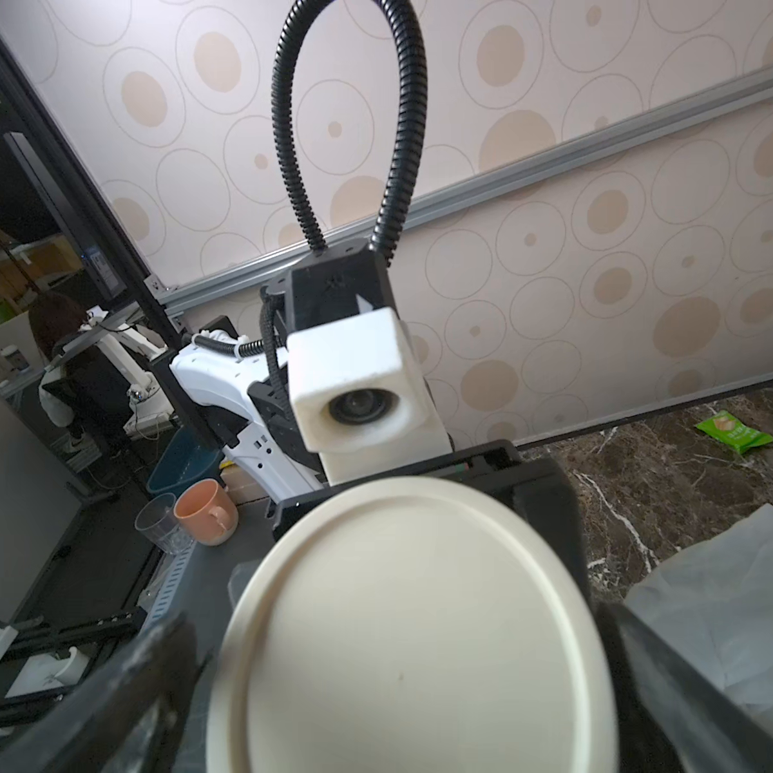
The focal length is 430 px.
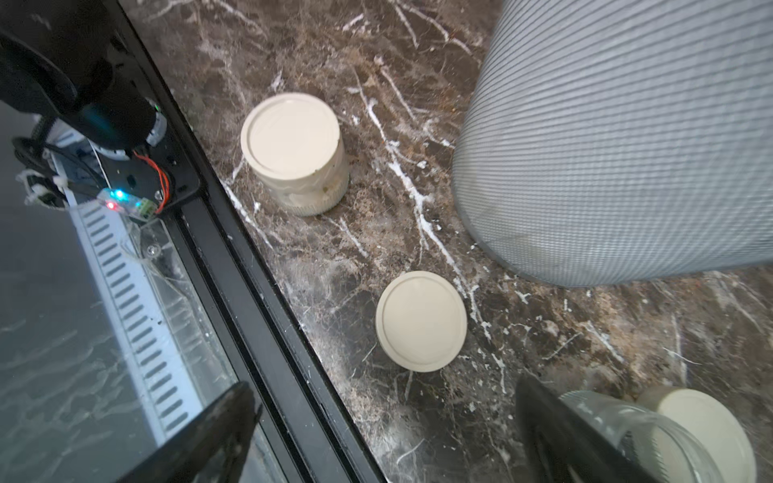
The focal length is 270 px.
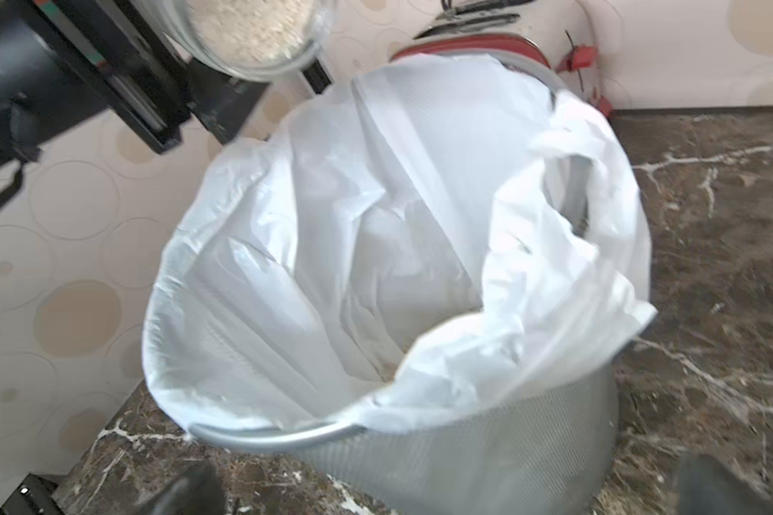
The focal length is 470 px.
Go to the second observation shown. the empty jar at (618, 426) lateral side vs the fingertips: Right
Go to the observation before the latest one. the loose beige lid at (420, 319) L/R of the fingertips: Right
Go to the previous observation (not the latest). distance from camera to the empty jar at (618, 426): 18.1 cm
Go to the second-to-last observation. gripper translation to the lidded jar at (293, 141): 7.6 cm left, 5.7 cm up, 16.3 cm forward
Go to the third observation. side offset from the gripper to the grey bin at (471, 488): 1.1 cm right
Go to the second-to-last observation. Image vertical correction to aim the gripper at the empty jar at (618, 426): Down
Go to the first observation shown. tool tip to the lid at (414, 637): 1.5 cm
